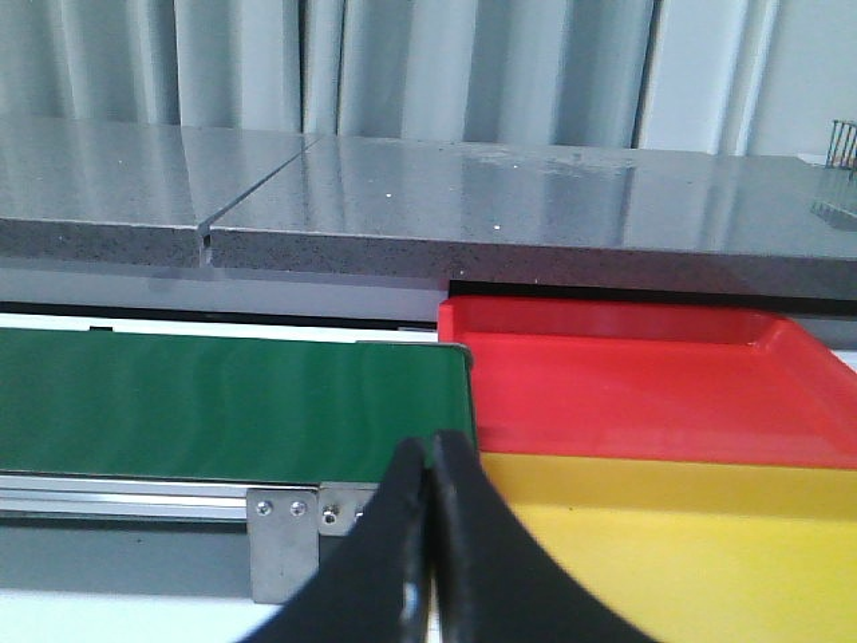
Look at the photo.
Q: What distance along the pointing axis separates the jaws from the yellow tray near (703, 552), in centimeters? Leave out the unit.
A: 19.9
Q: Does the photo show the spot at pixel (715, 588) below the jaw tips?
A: yes
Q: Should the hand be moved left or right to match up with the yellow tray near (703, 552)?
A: right
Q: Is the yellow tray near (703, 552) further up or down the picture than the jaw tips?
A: down
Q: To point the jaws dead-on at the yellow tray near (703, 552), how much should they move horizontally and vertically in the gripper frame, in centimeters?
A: right by 14.9, down by 18.5
